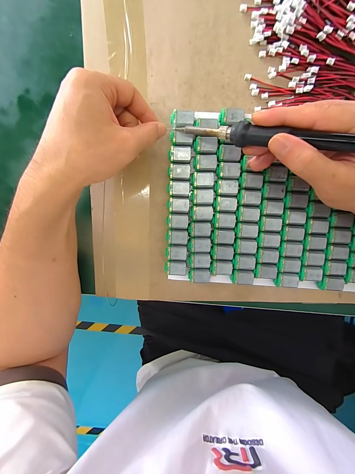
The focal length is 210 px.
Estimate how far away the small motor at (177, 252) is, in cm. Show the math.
Edges: (165, 253), (187, 253)
Physical span: about 2.8 cm
Span in the image = 187 - 165 = 22 px
Distance from the camera = focal length * physical span / span in the image = 210 * 2.8 / 22 = 26.7 cm
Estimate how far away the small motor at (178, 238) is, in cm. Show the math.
Edges: (166, 237), (188, 237)
Physical span: about 2.8 cm
Span in the image = 188 - 166 = 22 px
Distance from the camera = focal length * physical span / span in the image = 210 * 2.8 / 22 = 26.7 cm
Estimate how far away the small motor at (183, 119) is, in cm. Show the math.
Edges: (170, 118), (194, 118)
Physical span: about 2.8 cm
Span in the image = 194 - 170 = 24 px
Distance from the camera = focal length * physical span / span in the image = 210 * 2.8 / 24 = 24.5 cm
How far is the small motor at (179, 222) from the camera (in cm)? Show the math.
Edges: (166, 221), (188, 221)
Physical span: about 2.8 cm
Span in the image = 188 - 166 = 22 px
Distance from the camera = focal length * physical span / span in the image = 210 * 2.8 / 22 = 26.7 cm
